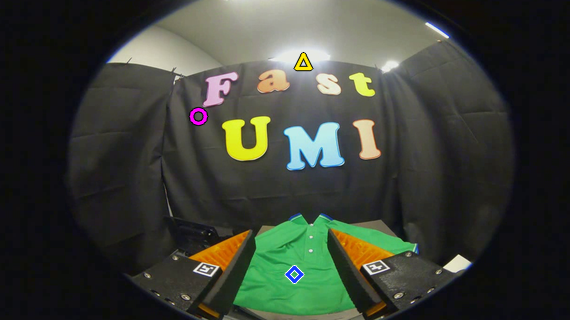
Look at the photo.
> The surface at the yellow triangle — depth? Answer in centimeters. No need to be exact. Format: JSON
{"estimate_cm": 96}
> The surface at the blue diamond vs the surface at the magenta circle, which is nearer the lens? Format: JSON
{"estimate": "surface at the blue diamond"}
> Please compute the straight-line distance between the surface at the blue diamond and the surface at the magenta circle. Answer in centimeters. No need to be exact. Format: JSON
{"estimate_cm": 113}
